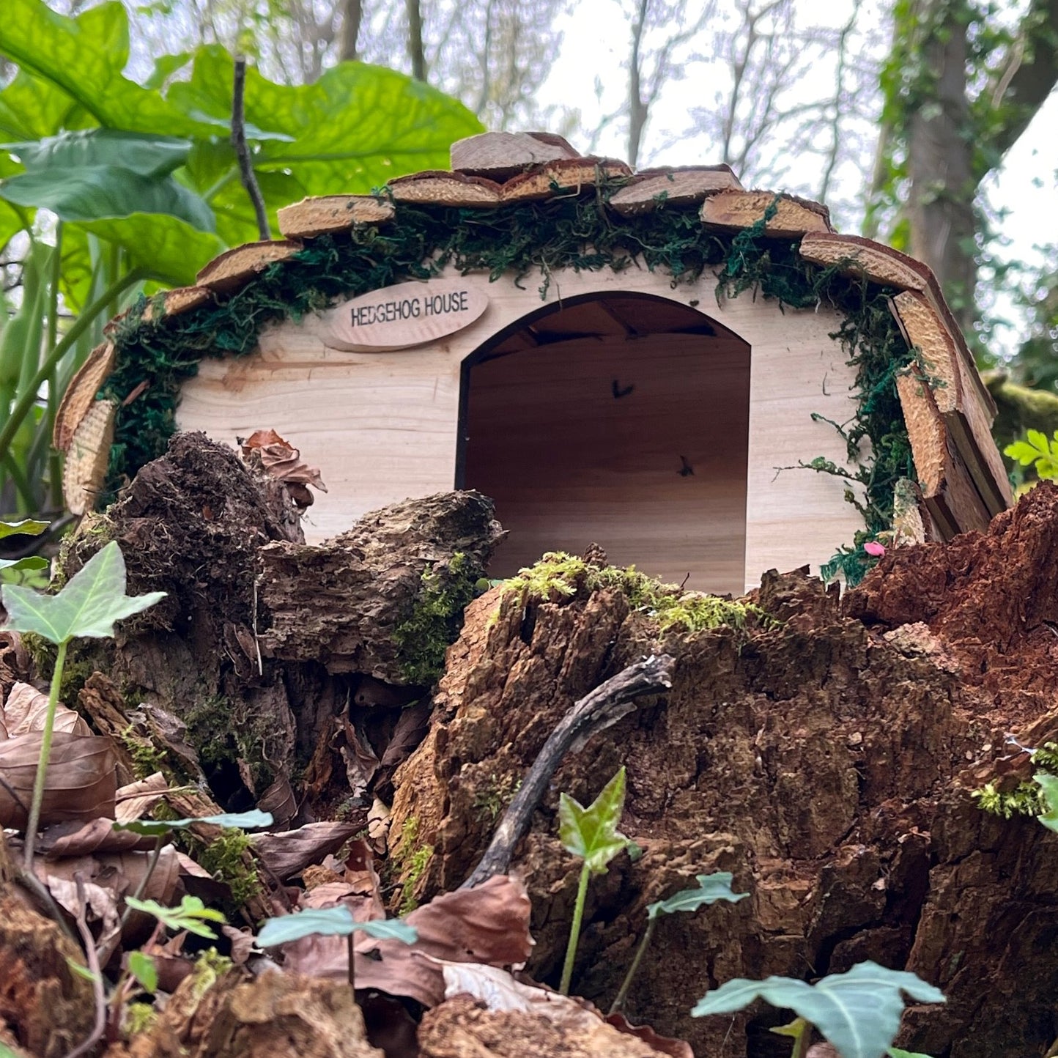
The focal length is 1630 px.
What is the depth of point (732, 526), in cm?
95.9
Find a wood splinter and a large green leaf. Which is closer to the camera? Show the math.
Wood splinter: pixel (561, 745), depth ≈ 52.4 cm
Large green leaf: pixel (335, 121), depth ≈ 100.6 cm
Comparison: 52.4 < 100.6
Closer to the camera: wood splinter
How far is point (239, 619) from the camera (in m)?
0.601
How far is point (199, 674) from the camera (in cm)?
60.1
